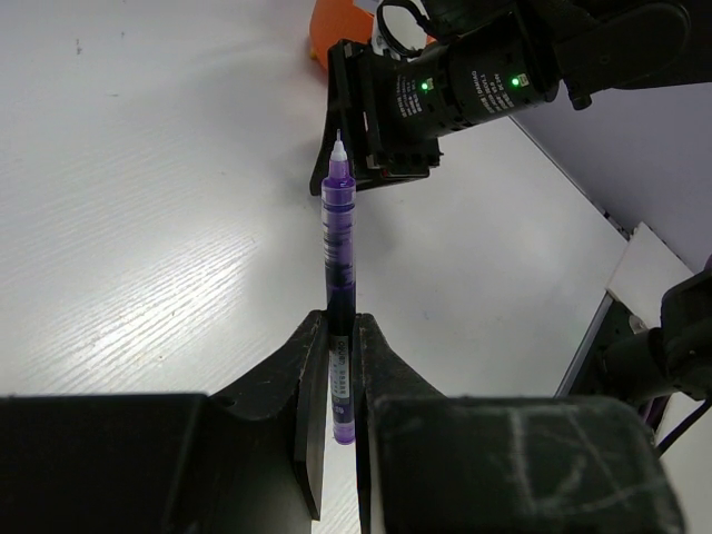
For this image, determine the depth of the point at (250, 234). [m] Roughly is fine.

0.35m

What is the depth value of the point at (61, 58) in m? Roughly is fine.

0.35m

Can you see whether the point at (371, 336) or the point at (162, 22) is farther from the camera?

The point at (162, 22)

